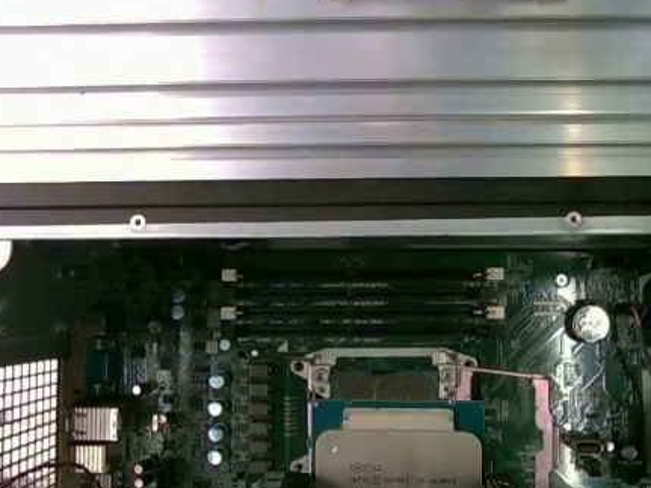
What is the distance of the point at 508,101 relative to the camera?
357mm

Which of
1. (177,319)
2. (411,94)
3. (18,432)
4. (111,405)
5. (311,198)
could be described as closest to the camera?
(311,198)

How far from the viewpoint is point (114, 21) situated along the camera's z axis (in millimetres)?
384

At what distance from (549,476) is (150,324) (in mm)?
236

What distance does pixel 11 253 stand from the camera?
0.20 meters

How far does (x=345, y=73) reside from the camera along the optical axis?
0.37m

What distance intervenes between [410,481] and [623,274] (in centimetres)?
23.3

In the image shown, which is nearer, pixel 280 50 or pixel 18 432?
pixel 18 432

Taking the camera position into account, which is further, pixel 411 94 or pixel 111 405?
pixel 411 94

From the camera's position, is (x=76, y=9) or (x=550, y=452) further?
(x=76, y=9)

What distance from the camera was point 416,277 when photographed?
0.33 m

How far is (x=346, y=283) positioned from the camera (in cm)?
33.4

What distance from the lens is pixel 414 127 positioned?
1.183 ft

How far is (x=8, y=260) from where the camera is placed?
20.1 cm

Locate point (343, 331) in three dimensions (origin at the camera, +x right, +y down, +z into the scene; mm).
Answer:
(10, 49, 331)

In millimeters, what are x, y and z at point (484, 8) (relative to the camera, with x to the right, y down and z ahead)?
(98, -145, 365)

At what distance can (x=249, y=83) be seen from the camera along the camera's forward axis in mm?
372

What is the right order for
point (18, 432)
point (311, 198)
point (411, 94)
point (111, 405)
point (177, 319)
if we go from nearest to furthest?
point (311, 198) → point (18, 432) → point (111, 405) → point (177, 319) → point (411, 94)

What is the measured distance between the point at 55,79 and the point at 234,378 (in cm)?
21.8

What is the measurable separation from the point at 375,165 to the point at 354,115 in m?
0.03

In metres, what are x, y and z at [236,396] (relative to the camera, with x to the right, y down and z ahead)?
(-0.049, 0.085, 0.332)

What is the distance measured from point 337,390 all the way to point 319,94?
0.18 meters

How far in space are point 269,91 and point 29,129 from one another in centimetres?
15.1
